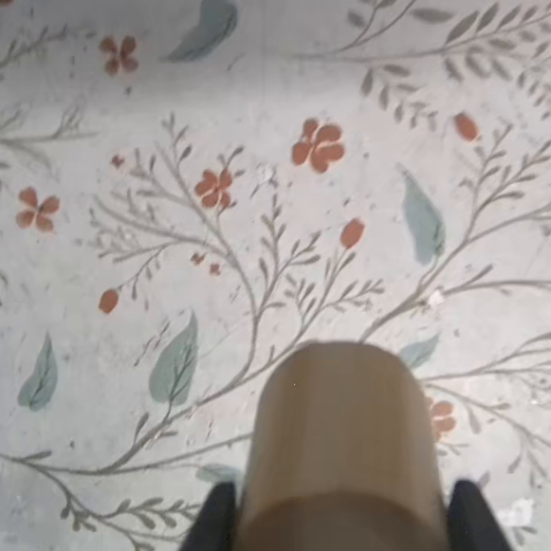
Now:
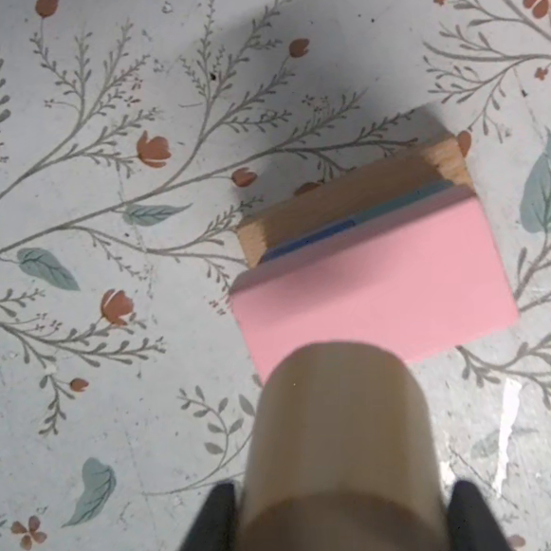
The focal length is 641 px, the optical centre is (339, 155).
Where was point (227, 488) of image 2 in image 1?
on the gripper
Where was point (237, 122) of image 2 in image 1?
out of view
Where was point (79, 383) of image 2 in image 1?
out of view
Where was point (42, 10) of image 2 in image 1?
out of view
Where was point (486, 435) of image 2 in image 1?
out of view
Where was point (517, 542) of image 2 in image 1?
out of view
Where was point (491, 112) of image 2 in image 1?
out of view
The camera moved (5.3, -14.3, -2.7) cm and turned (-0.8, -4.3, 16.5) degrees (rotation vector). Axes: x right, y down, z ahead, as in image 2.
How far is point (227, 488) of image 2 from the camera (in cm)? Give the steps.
Same point in image 1: it moves with the camera, so can't triangulate
Depth ≈ 9.1 cm
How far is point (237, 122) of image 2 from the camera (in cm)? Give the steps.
Same point in image 1: out of view, so can't triangulate
Depth ≈ 21.2 cm
